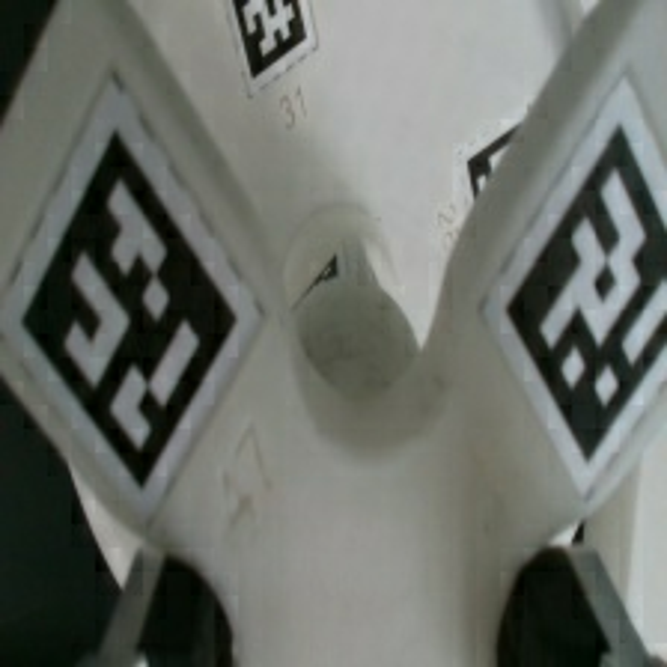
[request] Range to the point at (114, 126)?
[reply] The point at (114, 126) sits about 55 mm away.
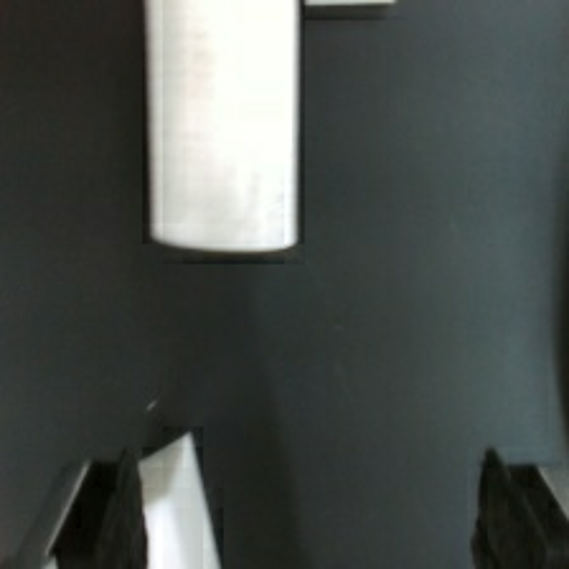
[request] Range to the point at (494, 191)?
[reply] The point at (494, 191) sits about 148 mm away.
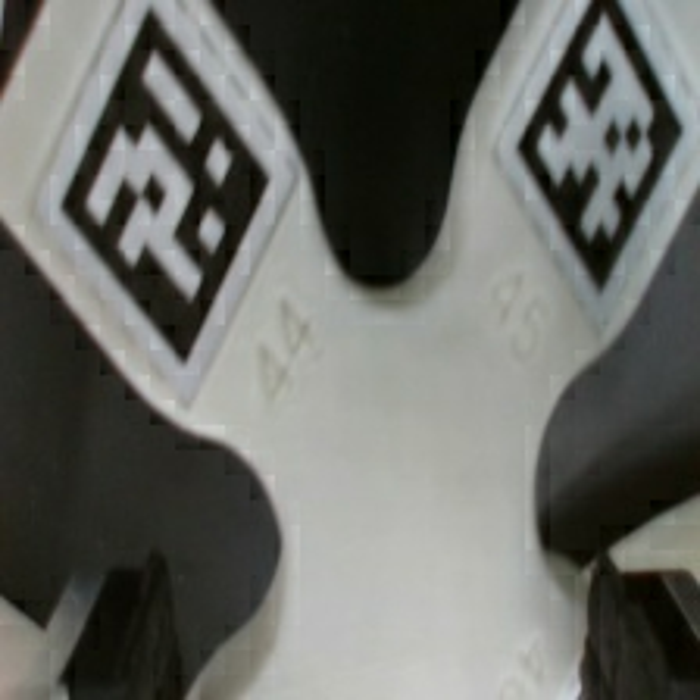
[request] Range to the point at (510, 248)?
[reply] The point at (510, 248) sits about 103 mm away.
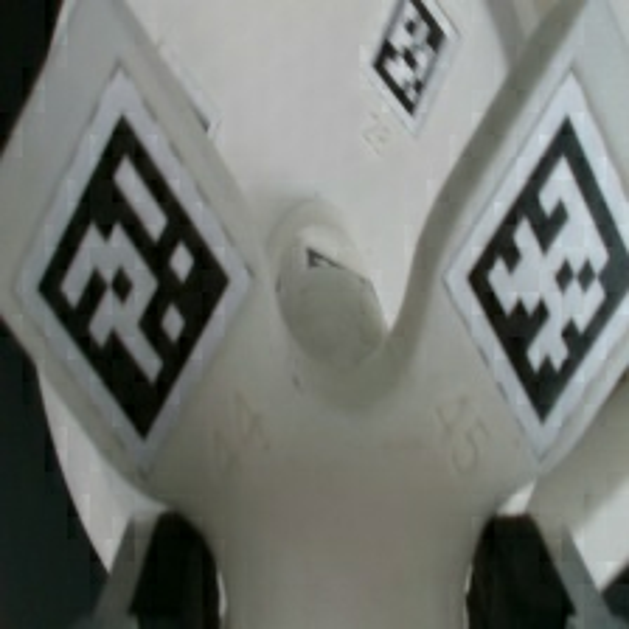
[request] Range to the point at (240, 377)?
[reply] The point at (240, 377) sits about 65 mm away.
